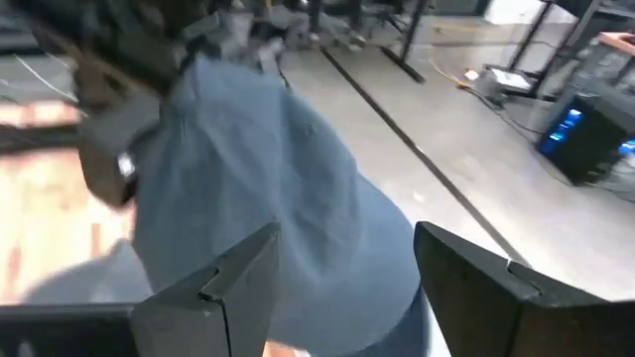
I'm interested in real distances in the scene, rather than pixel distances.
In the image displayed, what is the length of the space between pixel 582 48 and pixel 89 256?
3.520m

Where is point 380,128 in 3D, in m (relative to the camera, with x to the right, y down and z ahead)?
(0.452, -0.400, 2.508)

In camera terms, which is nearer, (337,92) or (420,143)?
(420,143)

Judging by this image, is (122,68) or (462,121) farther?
(462,121)

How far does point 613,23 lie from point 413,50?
1.875 m

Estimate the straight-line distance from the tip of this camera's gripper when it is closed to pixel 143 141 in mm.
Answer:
113

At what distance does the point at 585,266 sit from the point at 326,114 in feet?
6.266

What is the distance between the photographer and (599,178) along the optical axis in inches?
90.33

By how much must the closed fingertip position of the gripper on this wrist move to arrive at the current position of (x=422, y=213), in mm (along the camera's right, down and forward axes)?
(575, 182, 1774)

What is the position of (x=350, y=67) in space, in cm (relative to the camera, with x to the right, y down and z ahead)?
(28.7, -114.2, 326.9)

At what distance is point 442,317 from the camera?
8.7 cm

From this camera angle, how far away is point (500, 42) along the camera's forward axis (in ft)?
14.287

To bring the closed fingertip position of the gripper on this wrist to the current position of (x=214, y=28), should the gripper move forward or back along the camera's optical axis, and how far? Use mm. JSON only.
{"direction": "forward", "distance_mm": 77}

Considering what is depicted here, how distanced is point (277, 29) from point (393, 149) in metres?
2.165

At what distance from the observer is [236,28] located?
8.01 inches

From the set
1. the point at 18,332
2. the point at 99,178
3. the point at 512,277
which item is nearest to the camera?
the point at 18,332

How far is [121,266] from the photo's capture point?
452 mm

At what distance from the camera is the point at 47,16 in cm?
18.5

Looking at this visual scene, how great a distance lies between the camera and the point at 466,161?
235.6cm

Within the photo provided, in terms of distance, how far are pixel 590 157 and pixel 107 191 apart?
2.877m

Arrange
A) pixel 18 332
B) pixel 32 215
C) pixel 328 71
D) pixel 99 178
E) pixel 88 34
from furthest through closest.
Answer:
pixel 328 71
pixel 32 215
pixel 88 34
pixel 99 178
pixel 18 332

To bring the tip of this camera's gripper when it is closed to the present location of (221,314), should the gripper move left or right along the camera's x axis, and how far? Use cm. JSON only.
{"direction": "left", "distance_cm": 2.9}

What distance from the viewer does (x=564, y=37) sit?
2.701 metres

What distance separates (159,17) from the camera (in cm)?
16.6

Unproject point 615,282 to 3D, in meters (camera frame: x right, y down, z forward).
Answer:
(1.577, 0.553, 1.709)

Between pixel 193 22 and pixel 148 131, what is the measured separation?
2.53 inches

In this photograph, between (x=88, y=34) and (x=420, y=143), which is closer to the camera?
(x=88, y=34)
